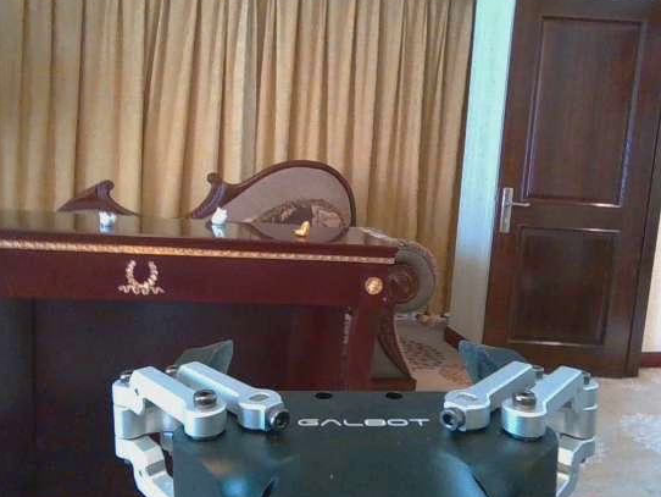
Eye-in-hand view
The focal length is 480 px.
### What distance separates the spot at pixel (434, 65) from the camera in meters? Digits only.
3.37

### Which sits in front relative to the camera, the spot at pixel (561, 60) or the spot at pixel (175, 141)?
spot at pixel (561, 60)

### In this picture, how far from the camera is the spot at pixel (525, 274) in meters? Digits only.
2.61

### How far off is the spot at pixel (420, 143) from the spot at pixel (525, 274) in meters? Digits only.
1.26

